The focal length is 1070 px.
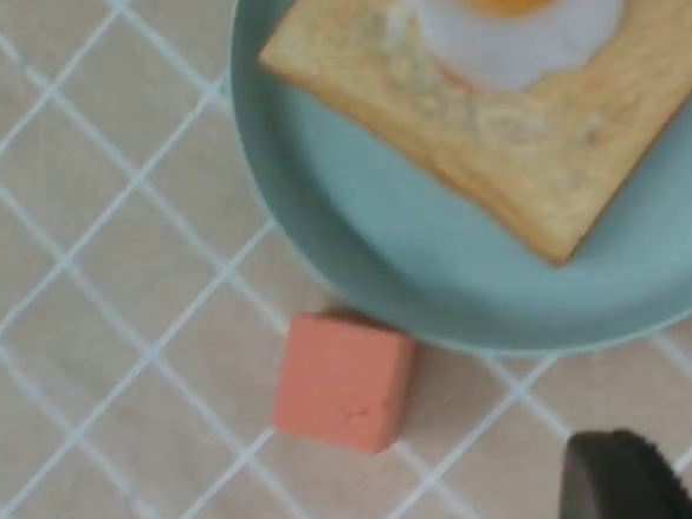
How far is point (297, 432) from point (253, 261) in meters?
0.068

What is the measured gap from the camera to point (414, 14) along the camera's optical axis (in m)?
0.330

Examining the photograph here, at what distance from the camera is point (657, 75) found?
32.3 cm

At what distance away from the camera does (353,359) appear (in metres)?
0.323

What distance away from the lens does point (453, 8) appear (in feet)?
1.063

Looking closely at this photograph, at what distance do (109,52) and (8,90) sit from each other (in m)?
0.042

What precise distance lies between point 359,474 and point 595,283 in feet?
0.321

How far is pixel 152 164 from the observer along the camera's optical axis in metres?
0.377

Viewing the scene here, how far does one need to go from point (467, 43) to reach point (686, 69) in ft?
0.207

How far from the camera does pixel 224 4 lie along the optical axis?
37.4 cm

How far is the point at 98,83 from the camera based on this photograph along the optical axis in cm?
38.3

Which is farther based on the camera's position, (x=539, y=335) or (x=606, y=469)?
(x=539, y=335)

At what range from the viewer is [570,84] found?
1.070 feet

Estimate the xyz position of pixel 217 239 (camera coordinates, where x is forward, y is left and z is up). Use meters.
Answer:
(0.370, 0.045, 0.007)

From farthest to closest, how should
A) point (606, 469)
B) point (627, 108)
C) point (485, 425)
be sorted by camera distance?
point (485, 425) > point (627, 108) > point (606, 469)

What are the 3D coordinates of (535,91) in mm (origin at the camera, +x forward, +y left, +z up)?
(328, -57, 51)

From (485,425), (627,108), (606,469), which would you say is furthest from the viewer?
(485,425)

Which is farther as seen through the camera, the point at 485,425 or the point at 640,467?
the point at 485,425

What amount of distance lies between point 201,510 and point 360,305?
0.306ft

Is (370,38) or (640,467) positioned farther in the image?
(370,38)

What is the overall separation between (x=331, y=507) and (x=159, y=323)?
0.087 m

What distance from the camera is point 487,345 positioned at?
331 mm

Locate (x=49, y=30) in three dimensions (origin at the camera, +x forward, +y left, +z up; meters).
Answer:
(0.388, 0.109, 0.085)
